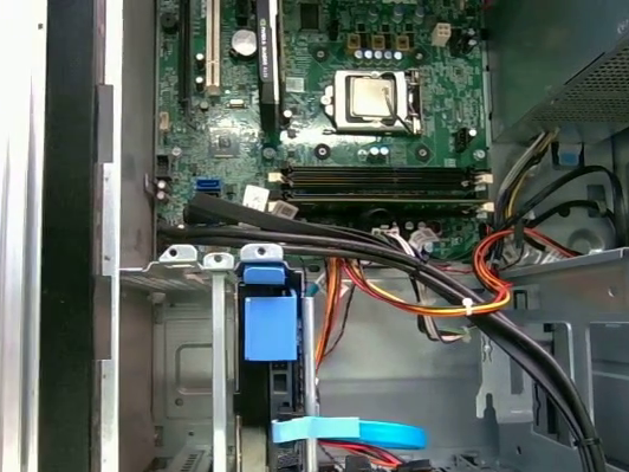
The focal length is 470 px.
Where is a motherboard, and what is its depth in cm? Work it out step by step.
Pixel: (342, 107)
Edge pixels: (157, 128), (486, 128)
Size in the image = 486 - 157 = 329 px
Real size ≈ 24.4 cm
Distance = focal length × real size / size in the image = 470 × 24.4 / 329 = 34.9 cm
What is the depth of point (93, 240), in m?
0.175
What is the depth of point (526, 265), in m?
0.320
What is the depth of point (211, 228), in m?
0.272
